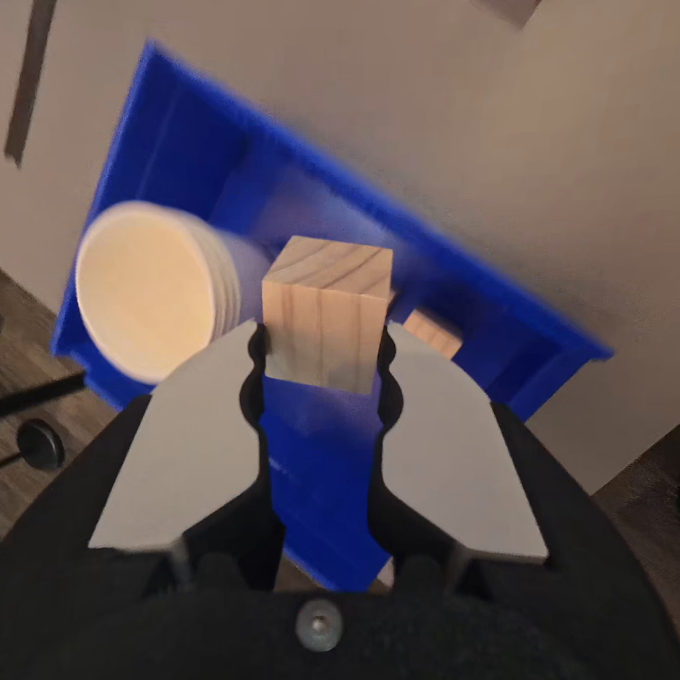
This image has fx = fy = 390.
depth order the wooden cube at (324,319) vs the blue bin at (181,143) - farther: blue bin
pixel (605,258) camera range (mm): 260
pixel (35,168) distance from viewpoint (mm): 374
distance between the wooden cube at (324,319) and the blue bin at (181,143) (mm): 212
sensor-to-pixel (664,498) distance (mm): 960
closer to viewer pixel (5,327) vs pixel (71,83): pixel (71,83)
